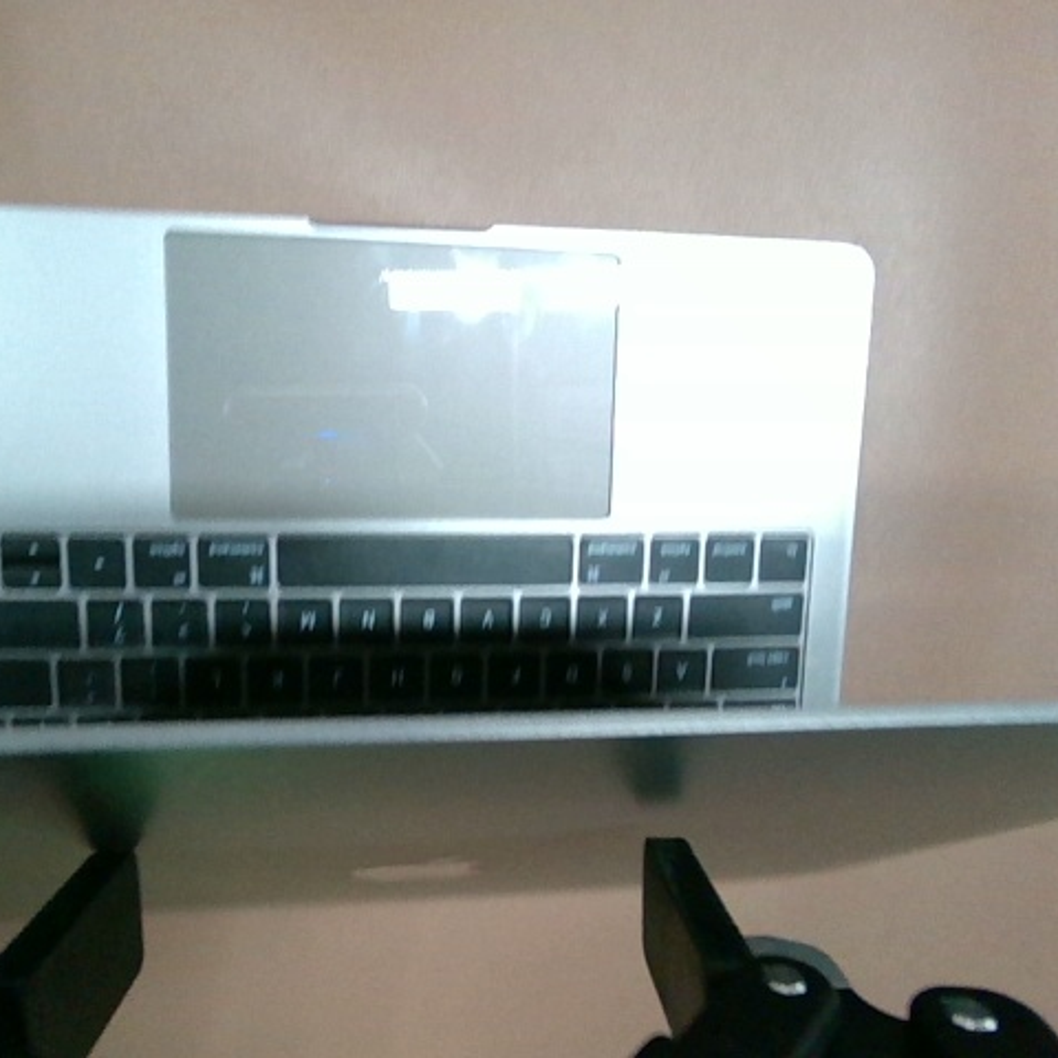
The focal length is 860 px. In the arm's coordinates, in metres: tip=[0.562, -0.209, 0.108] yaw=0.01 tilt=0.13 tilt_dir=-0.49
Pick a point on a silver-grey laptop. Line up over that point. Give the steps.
Silver-grey laptop: at (210, 468)
Where the gripper would land: (377, 685)
Gap right in the picture ≈ -0.047 m
Gap up in the picture ≈ 0.069 m
Picture right, in the arm's axes = (cos(yaw), sin(yaw)) = (cos(0.01), sin(0.01)) = (1.000, 0.010)
Picture up, in the arm's axes = (-sin(yaw), cos(yaw)) = (-0.010, 1.000)
Move = gap right * picture right + gap up * picture up = -0.047 * (1.000, 0.010) + 0.069 * (-0.010, 1.000) = (-0.048, 0.069) m
Target = tip + move = (0.562, -0.209) + (-0.048, 0.069) = (0.514, -0.140) m
Length of the move = sqrt((-0.048)^2 + 0.069^2) = 0.084 m
Already lined up (within 0.02 m)? 0.084 >= 0.02, so no
